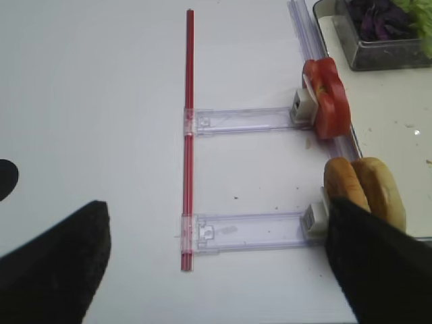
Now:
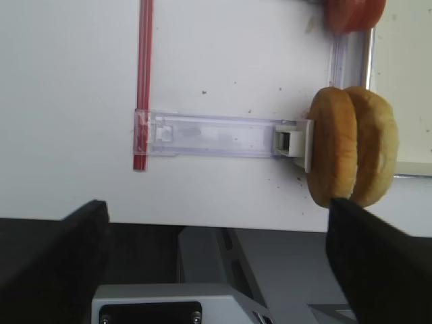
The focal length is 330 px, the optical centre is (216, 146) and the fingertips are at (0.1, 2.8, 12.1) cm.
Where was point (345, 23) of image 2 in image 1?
[326, 128]
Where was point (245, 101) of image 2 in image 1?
[270, 200]
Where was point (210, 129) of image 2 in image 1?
[246, 225]
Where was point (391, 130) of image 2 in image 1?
[382, 168]
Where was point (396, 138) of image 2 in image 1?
[388, 172]
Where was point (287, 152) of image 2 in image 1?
[313, 225]
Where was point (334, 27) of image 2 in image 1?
[321, 135]
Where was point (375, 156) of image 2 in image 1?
[380, 191]
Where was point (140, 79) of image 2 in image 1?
[185, 193]
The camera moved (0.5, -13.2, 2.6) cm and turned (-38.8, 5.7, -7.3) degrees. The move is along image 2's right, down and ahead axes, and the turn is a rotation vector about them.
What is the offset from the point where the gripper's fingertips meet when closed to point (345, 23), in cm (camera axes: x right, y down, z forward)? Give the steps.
In image 1: (326, 128)
Lens distortion: small
With the camera's turn undone = (326, 128) rotated by (38.8, -5.7, 7.3) degrees = (337, -124)
Disparity in y = -124 - 23 = -147 px
Pixels from centre = -124 - 146 = -270 px
Depth = (focal length * move down - pixels from centre * move ahead) / disparity = (330 * (-13.2) - (-270) * 2.6) / (-147) = (-4356 - (-702)) / (-147) = -3654 / (-147) = 24.9 cm
Right of the camera: about 9.6 cm
Down from the camera: about -9.2 cm
Offset = (right, down, depth) - fingertips = (9.6, -9.2, 24.9) - (0.1, 2.8, 12.1) = (9.5, -12.0, 12.8) cm
Between the fingers? no
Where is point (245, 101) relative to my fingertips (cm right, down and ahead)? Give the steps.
In image 1: (270, 200)
Lens distortion: small
With the camera's turn undone = (270, 200) rotated by (38.8, -5.7, 7.3) degrees = (248, -34)
Disparity in y = -34 - 101 = -135 px
Pixels from centre = -34 - 146 = -180 px
Depth = (focal length * move down - pixels from centre * move ahead) / disparity = (330 * (-13.2) - (-180) * 2.6) / (-135) = (-4356 - (-468)) / (-135) = -3888 / (-135) = 28.8 cm
Right of the camera = (x - centre x) * depth / focal length = (245 - 216) * 28.8 / 330 = 2.5 cm
Down from the camera = (y - centre y) * depth / focal length = (101 - 146) * 28.8 / 330 = -3.9 cm
Offset = (right, down, depth) - fingertips = (2.5, -3.9, 28.8) - (0.1, 2.8, 12.1) = (2.4, -6.7, 16.7) cm
Between the fingers? no
